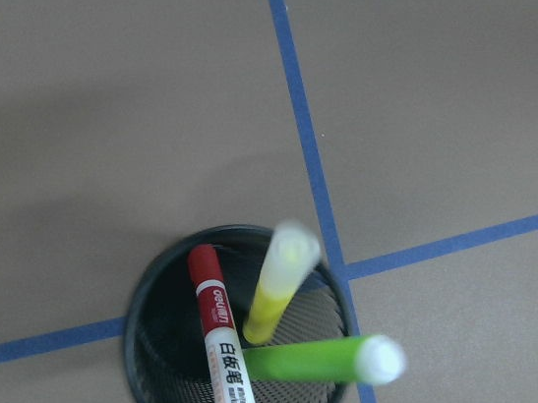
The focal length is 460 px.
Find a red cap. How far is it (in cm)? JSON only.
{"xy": [205, 268], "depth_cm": 22.5}
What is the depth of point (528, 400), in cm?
29.8
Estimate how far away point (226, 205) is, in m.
0.273
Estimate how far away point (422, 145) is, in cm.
30.0
